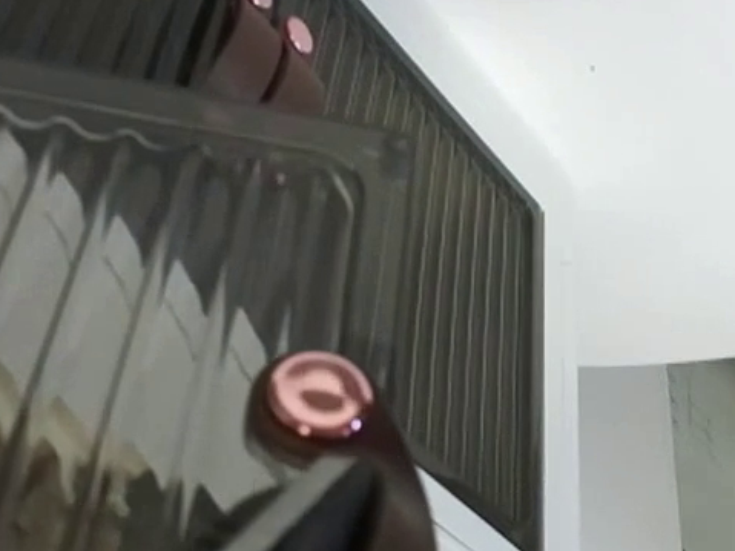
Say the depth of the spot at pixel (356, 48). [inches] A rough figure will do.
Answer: roughly 20 inches
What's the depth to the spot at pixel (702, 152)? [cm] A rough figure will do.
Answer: roughly 60 centimeters
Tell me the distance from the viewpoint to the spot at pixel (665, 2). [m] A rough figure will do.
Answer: roughly 0.54 meters
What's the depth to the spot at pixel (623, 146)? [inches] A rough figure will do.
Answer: roughly 24 inches
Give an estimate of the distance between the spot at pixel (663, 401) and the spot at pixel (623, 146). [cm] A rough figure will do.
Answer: roughly 48 centimeters
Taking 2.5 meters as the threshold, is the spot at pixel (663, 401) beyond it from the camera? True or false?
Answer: false
